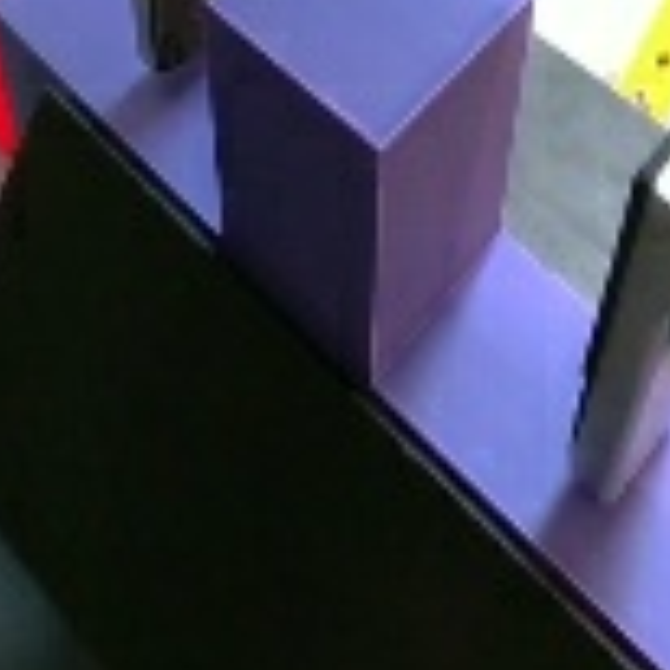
Query: For my depth test, please say which of point [549, 237] and point [113, 191] is the farther object.
A: point [113, 191]
B: point [549, 237]
Result: B
Query: What's the camera's distance to point [439, 458]?
A: 1.3 cm
B: 13.6 cm
C: 2.8 cm
D: 6.2 cm
Result: B
Query: What depth would a depth sensor at the camera report for point [569, 126]?
A: 10.5 cm
B: 43.7 cm
C: 16.9 cm
D: 27.2 cm
Result: B
Query: Has point [393, 478] got more than 20 cm of space between it and the camera?
A: No
B: Yes
Result: A
